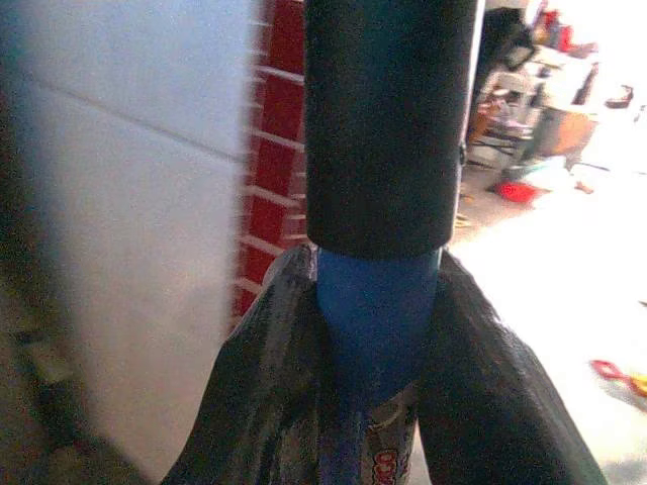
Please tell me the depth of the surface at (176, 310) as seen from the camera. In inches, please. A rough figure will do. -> 18 in.
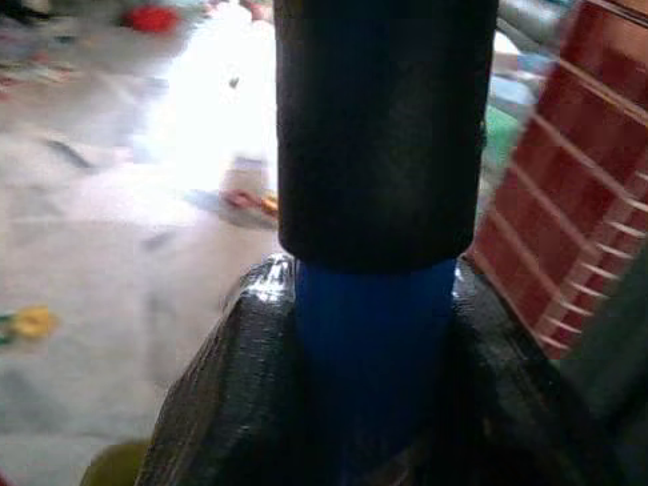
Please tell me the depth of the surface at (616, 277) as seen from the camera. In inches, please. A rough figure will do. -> 17 in.
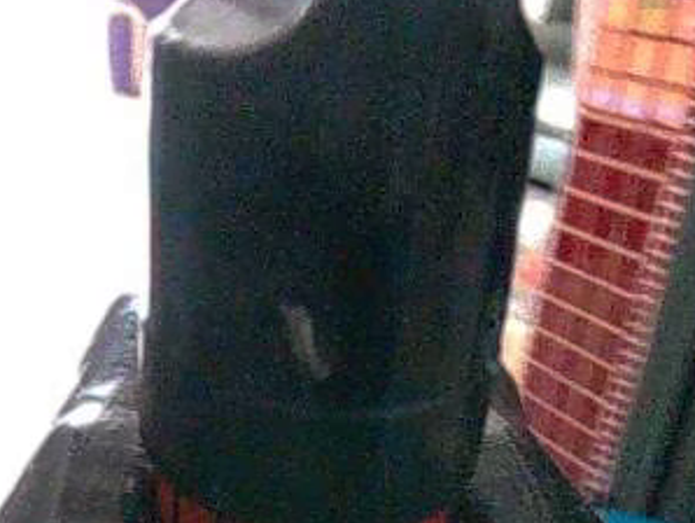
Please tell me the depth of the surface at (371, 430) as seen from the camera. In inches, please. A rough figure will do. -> 2 in.
